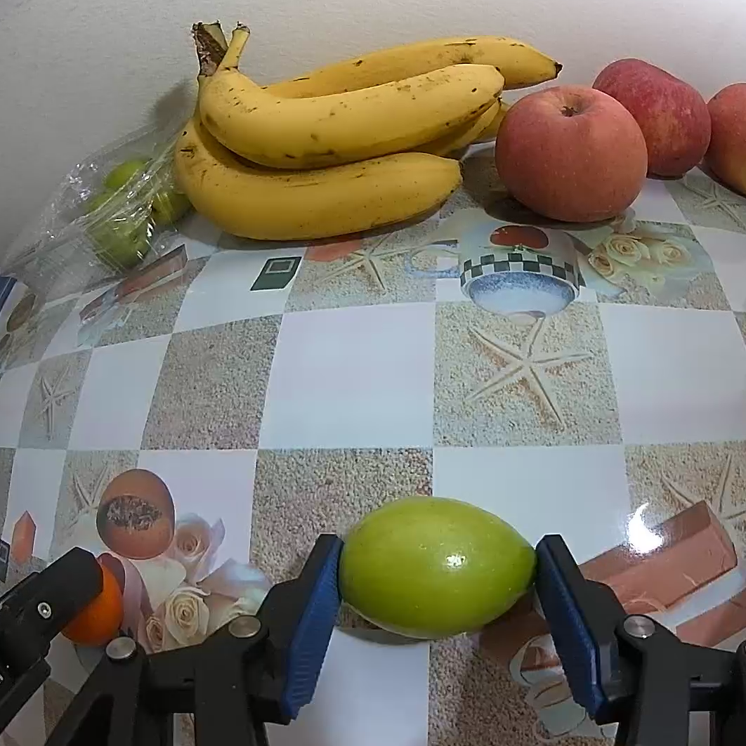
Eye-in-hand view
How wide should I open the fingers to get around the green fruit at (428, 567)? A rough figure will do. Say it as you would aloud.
Two inches.
